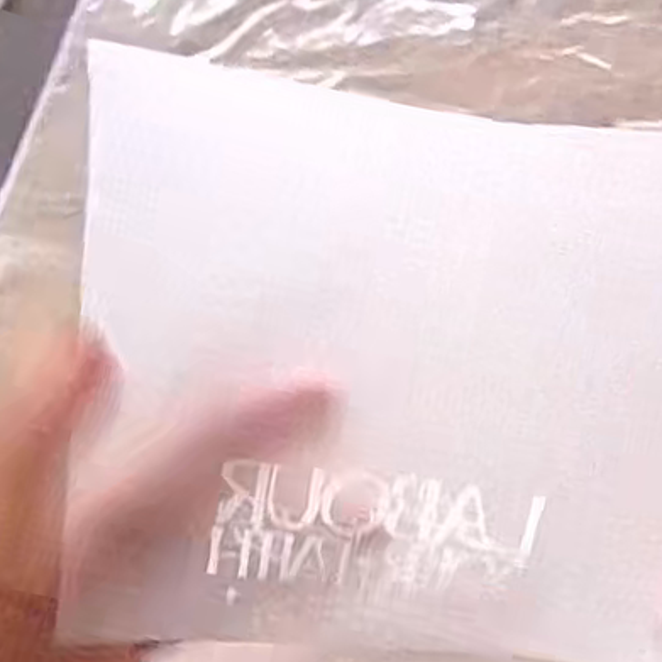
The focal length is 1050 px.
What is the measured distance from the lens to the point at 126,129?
17.8cm

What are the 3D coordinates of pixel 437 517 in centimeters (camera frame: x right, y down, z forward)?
(2.1, 3.6, 20.1)

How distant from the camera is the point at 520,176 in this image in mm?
190

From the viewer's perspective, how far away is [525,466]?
0.200 metres

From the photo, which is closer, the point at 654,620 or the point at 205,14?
the point at 654,620

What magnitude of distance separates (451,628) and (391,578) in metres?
0.017

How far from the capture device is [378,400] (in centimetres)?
19.6

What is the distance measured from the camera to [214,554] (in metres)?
0.197

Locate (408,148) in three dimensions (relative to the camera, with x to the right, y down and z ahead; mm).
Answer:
(14, -31, 189)

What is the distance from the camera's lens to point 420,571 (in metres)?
0.203

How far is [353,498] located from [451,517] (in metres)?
0.020

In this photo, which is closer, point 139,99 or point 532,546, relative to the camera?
point 139,99

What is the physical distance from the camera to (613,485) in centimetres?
19.9

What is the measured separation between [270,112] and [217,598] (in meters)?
0.089

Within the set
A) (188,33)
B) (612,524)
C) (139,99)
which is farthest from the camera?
(188,33)

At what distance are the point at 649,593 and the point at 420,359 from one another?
0.217ft

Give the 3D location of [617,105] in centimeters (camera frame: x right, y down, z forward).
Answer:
(13.9, -10.8, 52.8)

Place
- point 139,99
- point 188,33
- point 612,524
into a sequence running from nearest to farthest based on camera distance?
point 139,99 < point 612,524 < point 188,33

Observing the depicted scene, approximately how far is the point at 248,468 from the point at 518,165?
73 mm

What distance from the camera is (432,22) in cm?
57.4

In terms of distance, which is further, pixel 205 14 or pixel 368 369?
pixel 205 14

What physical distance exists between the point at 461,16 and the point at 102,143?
434mm

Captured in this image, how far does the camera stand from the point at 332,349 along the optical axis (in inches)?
7.67
